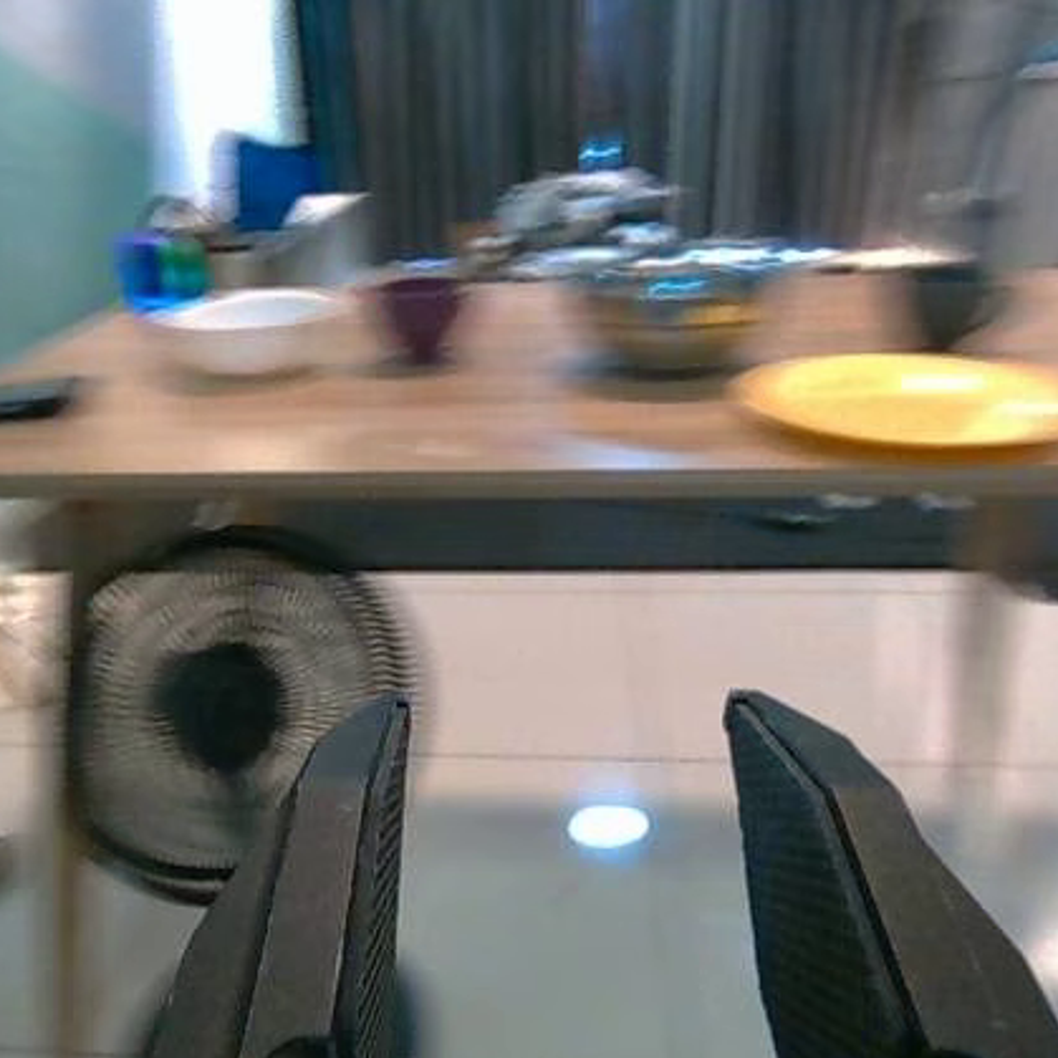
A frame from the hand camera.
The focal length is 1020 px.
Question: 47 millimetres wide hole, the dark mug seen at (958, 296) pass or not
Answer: No

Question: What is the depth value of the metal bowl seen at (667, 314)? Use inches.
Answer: About 32 inches

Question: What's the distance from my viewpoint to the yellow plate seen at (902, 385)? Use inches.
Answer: About 28 inches

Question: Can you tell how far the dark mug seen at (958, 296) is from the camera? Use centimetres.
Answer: About 82 centimetres

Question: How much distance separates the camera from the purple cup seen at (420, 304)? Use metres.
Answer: About 0.88 metres

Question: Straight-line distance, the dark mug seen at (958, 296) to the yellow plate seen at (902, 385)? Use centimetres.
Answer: About 17 centimetres

